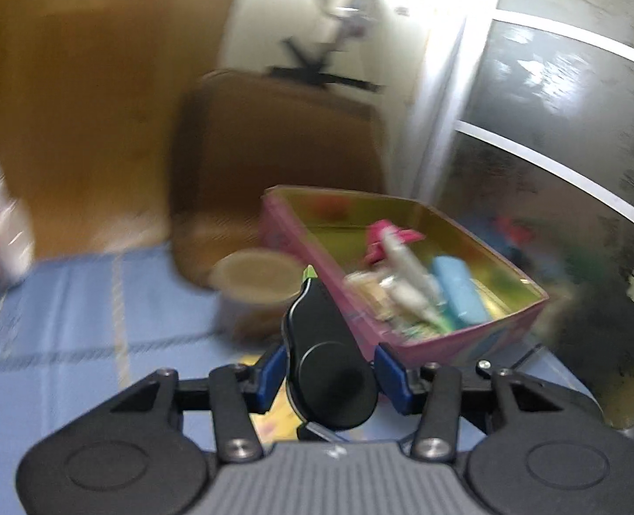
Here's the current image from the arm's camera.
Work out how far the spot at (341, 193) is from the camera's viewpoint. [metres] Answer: approximately 0.496 metres
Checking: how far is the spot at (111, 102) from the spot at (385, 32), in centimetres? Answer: approximately 46.7 centimetres
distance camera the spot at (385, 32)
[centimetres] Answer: approximately 48.7 centimetres
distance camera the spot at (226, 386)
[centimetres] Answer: approximately 8.8 centimetres
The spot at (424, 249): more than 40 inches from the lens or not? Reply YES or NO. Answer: NO
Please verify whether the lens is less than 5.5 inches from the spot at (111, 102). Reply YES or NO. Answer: NO
